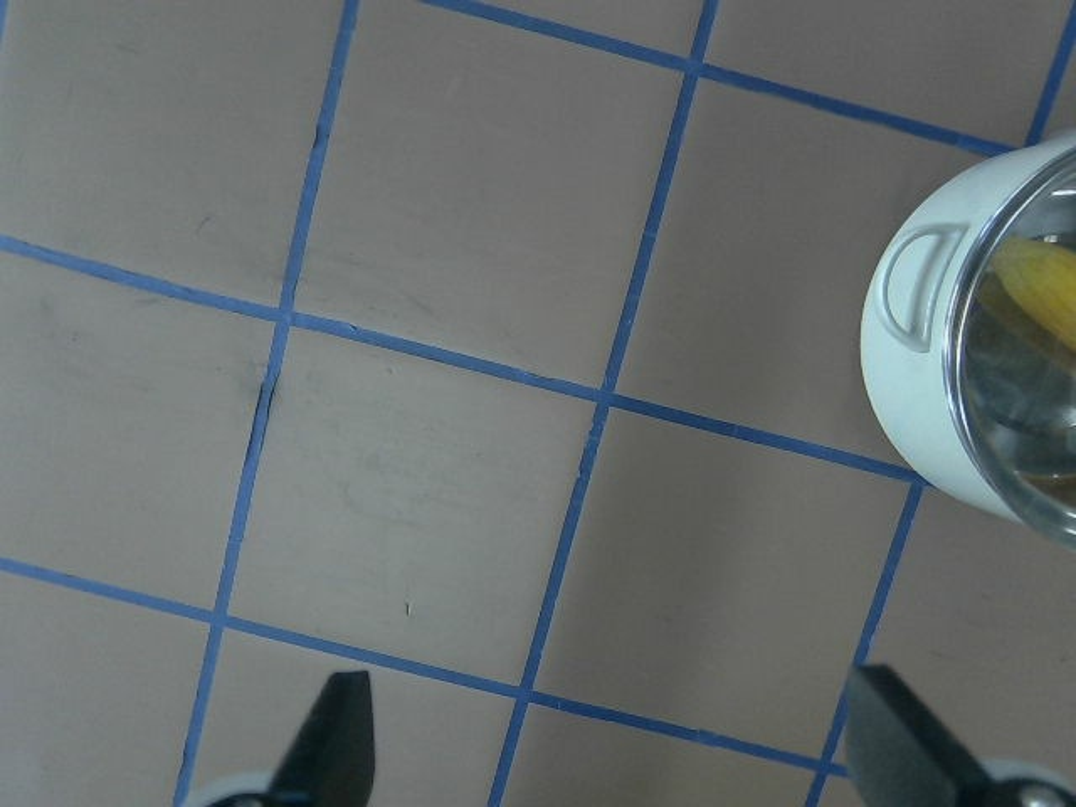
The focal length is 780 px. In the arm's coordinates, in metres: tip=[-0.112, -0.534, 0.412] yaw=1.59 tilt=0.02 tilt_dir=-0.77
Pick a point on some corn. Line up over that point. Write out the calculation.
Corn: pixel (1036, 269)
Spot straight below the gripper: (567, 417)
Offset right in the picture ≈ 0.284 m
Offset up in the picture ≈ 0.100 m
Picture right, in the arm's axes = (cos(yaw), sin(yaw)) = (cos(1.59), sin(1.59)) = (-0.019, 1.000)
Picture up, in the arm's axes = (-sin(yaw), cos(yaw)) = (-1.000, -0.019)
Move = offset right · picture right + offset up · picture up = 0.284 · (-0.019, 1.000) + 0.100 · (-1.000, -0.019) = (-0.105, 0.282) m
Goal = tip + move = (-0.112, -0.534) + (-0.105, 0.282) = (-0.217, -0.252) m
Distance to move = √((-0.105)² + 0.282²) = 0.301 m
Lined up before the move (within 0.02 m)? 0.301 ≥ 0.02, so no
